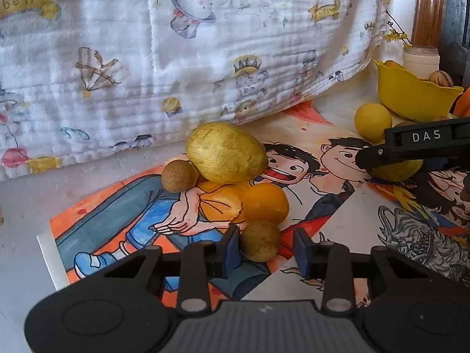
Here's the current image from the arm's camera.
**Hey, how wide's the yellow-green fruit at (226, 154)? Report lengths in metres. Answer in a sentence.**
The real width of the yellow-green fruit at (226, 154) is roughly 0.065m.

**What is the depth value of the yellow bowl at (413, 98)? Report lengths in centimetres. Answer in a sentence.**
In camera coordinates, the yellow bowl at (413, 98) has a depth of 39.4cm.

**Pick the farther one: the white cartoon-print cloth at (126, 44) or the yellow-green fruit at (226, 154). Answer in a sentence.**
From the camera's viewpoint, the farther of the white cartoon-print cloth at (126, 44) and the yellow-green fruit at (226, 154) is the yellow-green fruit.

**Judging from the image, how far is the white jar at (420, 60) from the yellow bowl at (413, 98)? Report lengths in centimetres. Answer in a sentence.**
The distance of the white jar at (420, 60) from the yellow bowl at (413, 98) is about 8.0cm.

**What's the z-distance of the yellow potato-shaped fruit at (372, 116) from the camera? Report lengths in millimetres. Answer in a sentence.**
The yellow potato-shaped fruit at (372, 116) has a depth from the camera of 309mm.

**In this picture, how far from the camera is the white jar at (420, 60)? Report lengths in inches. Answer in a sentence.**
The camera sees the white jar at (420, 60) at a depth of 14.7in.

